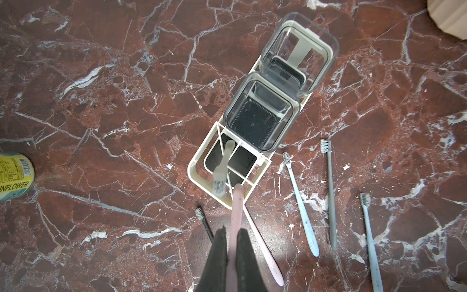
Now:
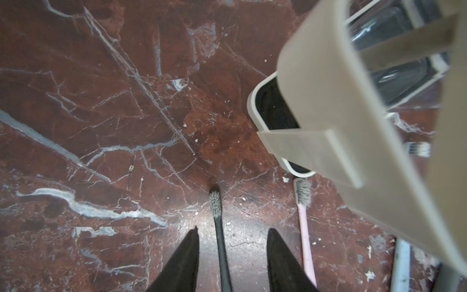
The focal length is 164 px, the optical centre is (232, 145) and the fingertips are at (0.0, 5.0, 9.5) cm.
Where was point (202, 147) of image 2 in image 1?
[187, 189]
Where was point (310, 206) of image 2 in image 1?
[246, 200]
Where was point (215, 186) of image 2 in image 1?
[198, 205]
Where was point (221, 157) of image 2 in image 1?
[197, 191]
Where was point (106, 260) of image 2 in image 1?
[160, 256]
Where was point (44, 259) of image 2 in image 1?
[134, 264]
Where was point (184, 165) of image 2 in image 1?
[182, 201]
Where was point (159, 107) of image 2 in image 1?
[164, 179]
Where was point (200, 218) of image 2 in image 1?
[196, 223]
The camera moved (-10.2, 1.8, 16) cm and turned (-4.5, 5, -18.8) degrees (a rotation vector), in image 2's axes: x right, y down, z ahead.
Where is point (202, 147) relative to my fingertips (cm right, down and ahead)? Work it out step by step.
Same point in image 1: (187, 189)
Lens distortion: small
With the camera's turn undone = (187, 189) rotated by (4.5, -5, 18.8) degrees = (162, 157)
Parallax in x = 162 − 202 = -40 px
Pixels from centre = 162 − 232 = -70 px
Depth = (focal length × move right − pixels from centre × move ahead) / parallax = (164 × (-10.2) − (-70) × 16) / (-40) = (-1672.8 − (-1120)) / (-40) = -552.8 / (-40) = 13.8 cm
Right of the camera = (x − centre x) × depth / focal length = (202 − 232) × 13.8 / 164 = -2.5 cm
Down from the camera = (y − centre y) × depth / focal length = (147 − 145) × 13.8 / 164 = 0.2 cm
Offset = (right, down, depth) − fingertips = (-2.5, 0.2, 13.8) − (0.0, 5.0, 9.5) = (-2.5, -4.8, 4.3) cm
Between the fingers? no
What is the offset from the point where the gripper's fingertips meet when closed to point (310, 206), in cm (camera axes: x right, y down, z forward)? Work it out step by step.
Same point in image 1: (246, 200)
Lens distortion: small
With the camera's turn undone = (246, 200) rotated by (4.5, -5, 18.8) degrees = (216, 185)
Parallax in x = 216 − 310 = -94 px
Pixels from centre = 216 − 232 = -16 px
Depth = (focal length × move right − pixels from centre × move ahead) / parallax = (164 × (-10.2) − (-16) × 16) / (-94) = (-1672.8 − (-256)) / (-94) = -1416.8 / (-94) = 15.1 cm
Right of the camera ≈ 7.2 cm
Down from the camera ≈ 5.3 cm
Offset = (right, down, depth) − fingertips = (7.2, 5.3, 15.1) − (0.0, 5.0, 9.5) = (7.2, 0.3, 5.6) cm
Between the fingers? no
